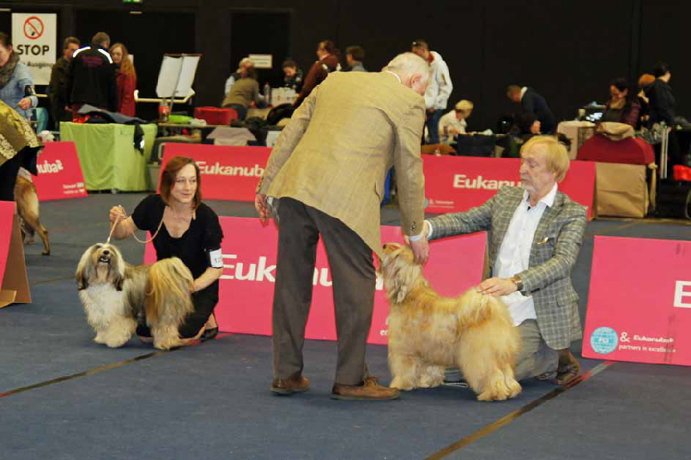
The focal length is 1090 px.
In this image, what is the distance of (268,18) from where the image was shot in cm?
1869

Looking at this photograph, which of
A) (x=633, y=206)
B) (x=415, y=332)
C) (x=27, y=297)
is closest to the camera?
(x=415, y=332)

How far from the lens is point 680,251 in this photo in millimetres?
4996

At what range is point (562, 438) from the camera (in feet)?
12.2

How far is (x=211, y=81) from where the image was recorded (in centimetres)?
1905

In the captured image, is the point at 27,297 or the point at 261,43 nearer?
the point at 27,297

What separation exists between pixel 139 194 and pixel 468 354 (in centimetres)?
873

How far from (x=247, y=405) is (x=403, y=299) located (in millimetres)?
721

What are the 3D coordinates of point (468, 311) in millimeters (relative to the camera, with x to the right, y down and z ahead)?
(464, 307, 4109)

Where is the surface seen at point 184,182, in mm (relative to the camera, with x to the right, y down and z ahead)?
(-742, -219, 5047)

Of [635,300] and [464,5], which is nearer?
[635,300]

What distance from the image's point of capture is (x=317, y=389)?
4363 mm

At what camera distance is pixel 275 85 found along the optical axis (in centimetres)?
1878

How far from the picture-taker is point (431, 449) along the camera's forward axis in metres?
3.54

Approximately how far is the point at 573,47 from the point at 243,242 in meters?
12.7

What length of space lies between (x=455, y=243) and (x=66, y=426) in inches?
86.1

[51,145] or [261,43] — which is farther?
[261,43]

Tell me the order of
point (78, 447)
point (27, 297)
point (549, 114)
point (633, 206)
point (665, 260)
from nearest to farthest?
point (78, 447), point (665, 260), point (27, 297), point (633, 206), point (549, 114)

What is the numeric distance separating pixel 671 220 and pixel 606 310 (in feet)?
21.0

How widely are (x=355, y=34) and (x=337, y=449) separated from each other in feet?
50.2

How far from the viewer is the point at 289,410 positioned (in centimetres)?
401

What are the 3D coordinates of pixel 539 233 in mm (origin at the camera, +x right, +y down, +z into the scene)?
(785, 16, 4422)

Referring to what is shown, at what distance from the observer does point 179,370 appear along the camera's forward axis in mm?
4648
